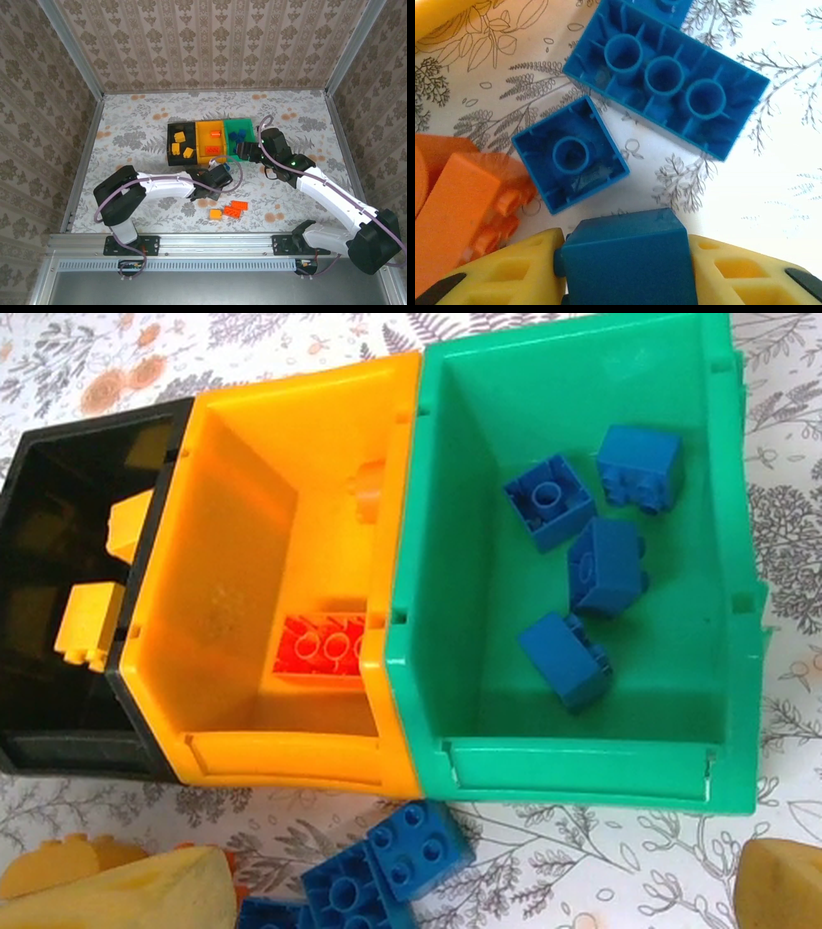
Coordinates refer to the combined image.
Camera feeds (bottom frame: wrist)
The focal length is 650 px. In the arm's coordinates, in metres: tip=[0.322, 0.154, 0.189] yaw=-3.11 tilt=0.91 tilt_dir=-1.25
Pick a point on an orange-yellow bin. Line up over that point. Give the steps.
Orange-yellow bin: at (273, 479)
Spot straight below the gripper: (638, 895)
Offset right in the image: about -0.164 m
Offset up in the image: about 0.208 m
Image right, in the arm's axes = (cos(yaw), sin(yaw)) = (cos(-3.11), sin(-3.11)) = (-1.000, -0.032)
Image up, in the arm's axes = (-sin(yaw), cos(yaw)) = (0.032, -1.000)
Move = offset right * image right + offset up * image up = -0.164 * (-1.000, -0.032) + 0.208 * (0.032, -1.000) = (0.171, -0.203) m
New position = tip + move = (0.322, 0.154) + (0.171, -0.203) = (0.493, -0.049) m
Distance to move = sqrt(0.171^2 + (-0.203)^2) = 0.265 m
Lined up before the move (within 0.02 m)? 0.265 >= 0.02, so no
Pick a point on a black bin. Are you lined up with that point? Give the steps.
Black bin: at (58, 752)
Spot straight below the gripper: (638, 895)
Offset right in the image: about -0.266 m
Offset up in the image: about 0.068 m
Image right, in the arm's axes = (cos(yaw), sin(yaw)) = (cos(-3.11), sin(-3.11)) = (-1.000, -0.032)
Image up, in the arm's axes = (-sin(yaw), cos(yaw)) = (0.032, -1.000)
Move = offset right * image right + offset up * image up = -0.266 * (-1.000, -0.032) + 0.068 * (0.032, -1.000) = (0.268, -0.059) m
New position = tip + move = (0.322, 0.154) + (0.268, -0.059) = (0.590, 0.095) m
Distance to move = sqrt(0.268^2 + (-0.059)^2) = 0.274 m
Lined up (within 0.02 m)? 0.274 >= 0.02, so no
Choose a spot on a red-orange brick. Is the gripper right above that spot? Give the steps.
Red-orange brick: at (323, 645)
Spot straight below the gripper: (638, 895)
Offset right in the image: about -0.130 m
Offset up in the image: about 0.111 m
Image right, in the arm's axes = (cos(yaw), sin(yaw)) = (cos(-3.11), sin(-3.11)) = (-1.000, -0.032)
Image up, in the arm's axes = (-sin(yaw), cos(yaw)) = (0.032, -1.000)
Move = offset right * image right + offset up * image up = -0.130 * (-1.000, -0.032) + 0.111 * (0.032, -1.000) = (0.134, -0.107) m
New position = tip + move = (0.322, 0.154) + (0.134, -0.107) = (0.456, 0.047) m
Distance to move = sqrt(0.134^2 + (-0.107)^2) = 0.171 m
Lined up (within 0.02 m)? 0.171 >= 0.02, so no
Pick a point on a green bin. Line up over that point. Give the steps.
Green bin: at (472, 562)
Spot straight below the gripper: (638, 895)
Offset right in the image: about -0.052 m
Offset up in the image: about 0.136 m
Image right, in the arm's axes = (cos(yaw), sin(yaw)) = (cos(-3.11), sin(-3.11)) = (-1.000, -0.032)
Image up, in the arm's axes = (-sin(yaw), cos(yaw)) = (0.032, -1.000)
Move = offset right * image right + offset up * image up = -0.052 * (-1.000, -0.032) + 0.136 * (0.032, -1.000) = (0.056, -0.134) m
New position = tip + move = (0.322, 0.154) + (0.056, -0.134) = (0.378, 0.020) m
Distance to move = sqrt(0.056^2 + (-0.134)^2) = 0.145 m
Lined up before the move (within 0.02 m)? 0.145 >= 0.02, so no
